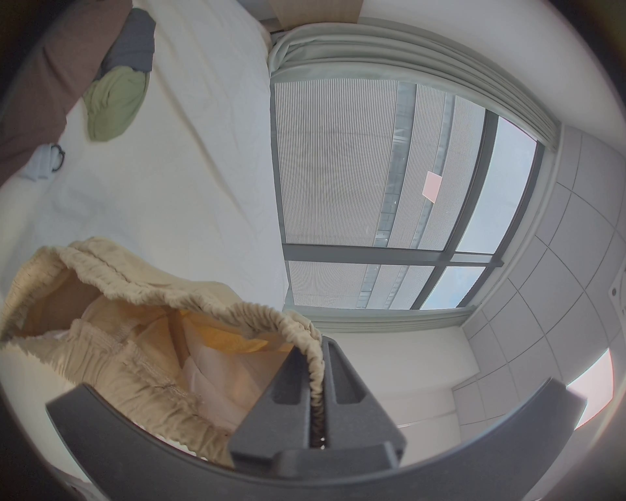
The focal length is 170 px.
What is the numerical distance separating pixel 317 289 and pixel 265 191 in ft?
3.80

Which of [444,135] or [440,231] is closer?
[444,135]

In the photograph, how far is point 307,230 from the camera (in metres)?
1.44

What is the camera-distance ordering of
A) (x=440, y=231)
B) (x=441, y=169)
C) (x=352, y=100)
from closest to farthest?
(x=352, y=100) → (x=441, y=169) → (x=440, y=231)

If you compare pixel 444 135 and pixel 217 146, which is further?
pixel 444 135

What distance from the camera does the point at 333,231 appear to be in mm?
1439

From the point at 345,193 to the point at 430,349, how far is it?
7.401 ft

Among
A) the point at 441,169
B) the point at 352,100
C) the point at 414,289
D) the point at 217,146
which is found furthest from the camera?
the point at 414,289

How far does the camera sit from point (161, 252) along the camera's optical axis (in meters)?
0.29

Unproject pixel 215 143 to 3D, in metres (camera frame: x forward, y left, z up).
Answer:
(0.416, 0.295, 0.328)

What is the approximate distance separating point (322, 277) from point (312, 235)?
0.44m

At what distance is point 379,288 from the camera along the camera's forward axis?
172.1 centimetres

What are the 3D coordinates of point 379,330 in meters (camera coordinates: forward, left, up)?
(1.955, -0.853, -1.011)

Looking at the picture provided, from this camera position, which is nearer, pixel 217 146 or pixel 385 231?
pixel 217 146

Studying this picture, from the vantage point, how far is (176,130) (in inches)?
10.48

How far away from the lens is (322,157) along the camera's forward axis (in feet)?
3.51

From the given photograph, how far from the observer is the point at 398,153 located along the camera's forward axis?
1003 millimetres

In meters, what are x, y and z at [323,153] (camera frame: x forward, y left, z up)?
(1.056, -0.076, 0.665)

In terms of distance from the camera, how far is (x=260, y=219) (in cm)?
87.4

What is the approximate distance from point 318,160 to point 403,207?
0.76 m

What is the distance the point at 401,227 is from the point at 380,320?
1.13 metres

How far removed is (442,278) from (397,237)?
2.909 ft

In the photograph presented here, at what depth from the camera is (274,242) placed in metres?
1.14
